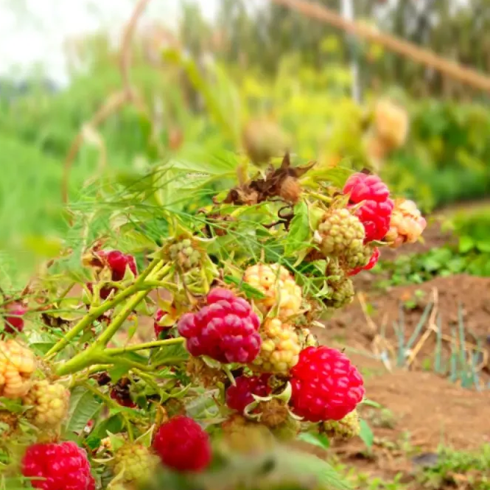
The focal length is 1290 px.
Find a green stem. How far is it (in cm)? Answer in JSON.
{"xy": [102, 311], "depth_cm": 36.6}
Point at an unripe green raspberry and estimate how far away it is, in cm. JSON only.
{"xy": [343, 237], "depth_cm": 35.2}
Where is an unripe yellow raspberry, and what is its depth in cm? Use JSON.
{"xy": [5, 368], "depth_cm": 33.0}
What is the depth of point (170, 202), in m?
0.35
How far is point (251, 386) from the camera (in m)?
0.36
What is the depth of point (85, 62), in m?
0.25
